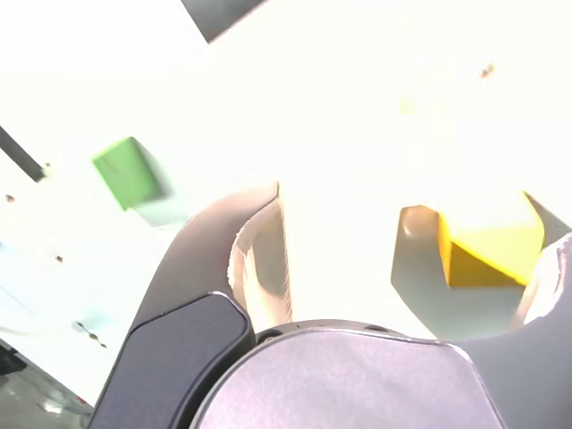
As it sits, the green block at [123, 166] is 3.5 centimeters tall.
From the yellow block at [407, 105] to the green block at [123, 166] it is 17.0 centimeters.
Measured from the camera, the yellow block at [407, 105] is 18.0 centimeters away.
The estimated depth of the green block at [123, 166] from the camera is 21.6 centimeters.
